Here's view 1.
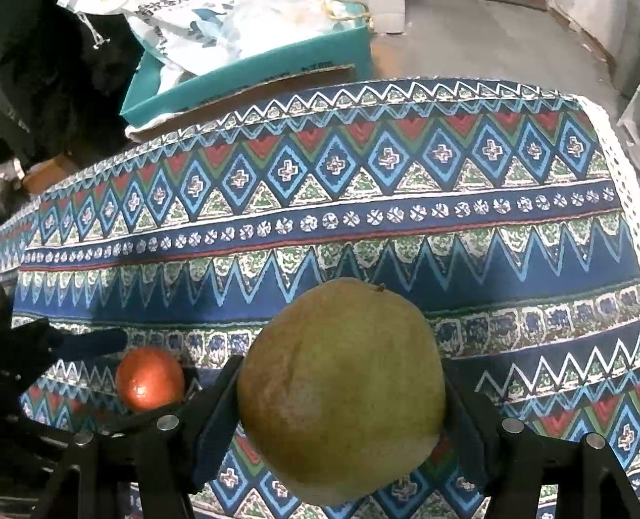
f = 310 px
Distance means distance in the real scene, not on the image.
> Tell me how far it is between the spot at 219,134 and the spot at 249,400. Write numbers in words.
Twenty centimetres
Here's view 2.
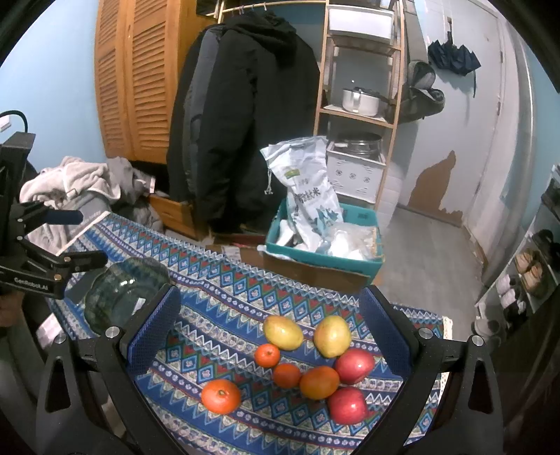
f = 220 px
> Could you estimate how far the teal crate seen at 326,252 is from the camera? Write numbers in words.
Sixty-two centimetres
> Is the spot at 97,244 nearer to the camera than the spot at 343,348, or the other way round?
The spot at 343,348
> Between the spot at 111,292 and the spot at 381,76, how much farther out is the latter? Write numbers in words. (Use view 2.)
Thirty centimetres
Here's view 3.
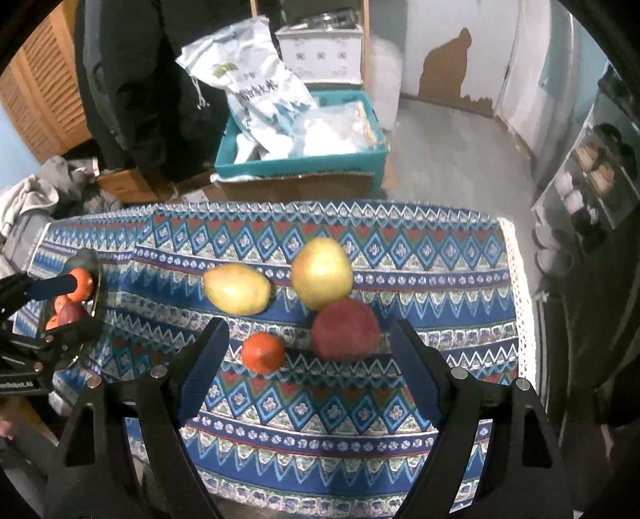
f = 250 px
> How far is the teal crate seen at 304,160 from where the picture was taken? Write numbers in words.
Forty-four centimetres
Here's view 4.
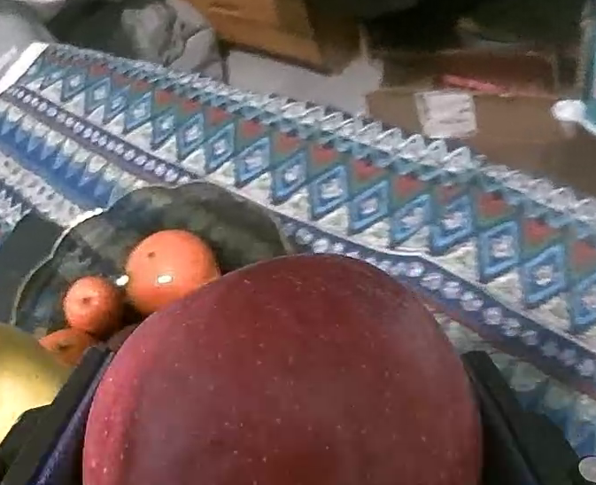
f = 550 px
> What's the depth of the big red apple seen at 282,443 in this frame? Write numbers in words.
Seven centimetres
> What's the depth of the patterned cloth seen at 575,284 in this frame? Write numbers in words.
Thirty-one centimetres
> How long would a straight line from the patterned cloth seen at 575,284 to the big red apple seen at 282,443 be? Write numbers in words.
Thirty centimetres
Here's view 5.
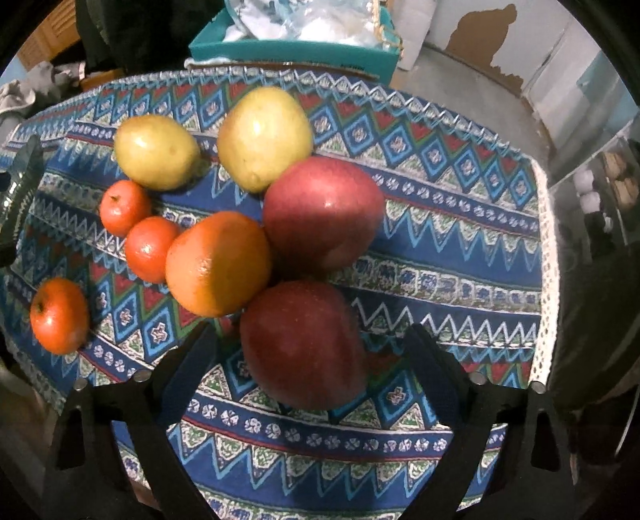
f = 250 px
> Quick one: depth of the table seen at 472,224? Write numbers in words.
Eighteen centimetres
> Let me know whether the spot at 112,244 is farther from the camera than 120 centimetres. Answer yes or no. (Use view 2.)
No
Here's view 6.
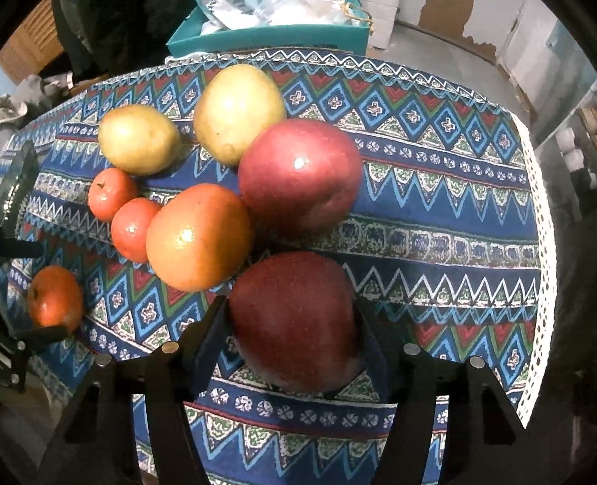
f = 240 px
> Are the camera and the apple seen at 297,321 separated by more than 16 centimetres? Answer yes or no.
No
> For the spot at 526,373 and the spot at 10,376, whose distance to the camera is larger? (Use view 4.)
The spot at 526,373
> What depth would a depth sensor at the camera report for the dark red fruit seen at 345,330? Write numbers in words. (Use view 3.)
Twenty-two centimetres
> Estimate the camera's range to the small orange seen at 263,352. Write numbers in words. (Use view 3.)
Twenty-four centimetres
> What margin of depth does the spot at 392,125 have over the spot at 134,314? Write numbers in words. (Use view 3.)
Seventy centimetres
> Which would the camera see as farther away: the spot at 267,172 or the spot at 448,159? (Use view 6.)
The spot at 448,159
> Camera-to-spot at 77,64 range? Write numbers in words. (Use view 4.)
Fifty-six centimetres
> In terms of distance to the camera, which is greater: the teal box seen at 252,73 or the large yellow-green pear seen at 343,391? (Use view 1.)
The teal box
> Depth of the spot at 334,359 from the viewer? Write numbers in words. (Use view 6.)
Nine centimetres
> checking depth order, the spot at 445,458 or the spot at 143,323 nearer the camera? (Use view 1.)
The spot at 445,458
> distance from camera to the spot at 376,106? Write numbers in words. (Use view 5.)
Nineteen centimetres
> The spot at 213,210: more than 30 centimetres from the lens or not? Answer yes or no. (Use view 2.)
Yes
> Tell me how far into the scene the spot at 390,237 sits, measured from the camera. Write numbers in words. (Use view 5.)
Eighteen centimetres
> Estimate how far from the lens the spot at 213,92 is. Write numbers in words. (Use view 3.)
Forty-five centimetres
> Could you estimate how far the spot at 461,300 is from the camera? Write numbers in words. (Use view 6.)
Fourteen centimetres
